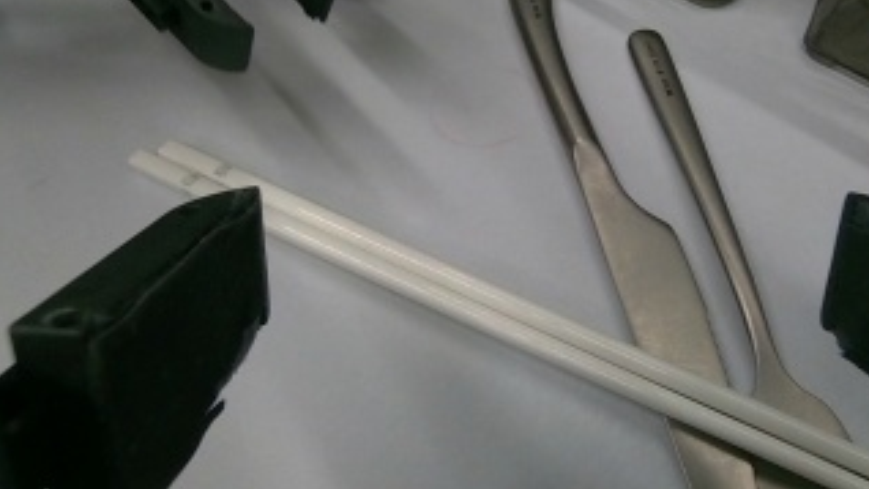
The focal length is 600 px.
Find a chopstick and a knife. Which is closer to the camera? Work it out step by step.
Chopstick: at (722, 413), depth ~ 13.4 cm
Knife: at (654, 280), depth ~ 15.7 cm
Comparison: 13.4 < 15.7
Closer: chopstick
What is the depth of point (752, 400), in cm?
13.4
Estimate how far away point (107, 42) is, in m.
0.267
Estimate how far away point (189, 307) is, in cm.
6.7
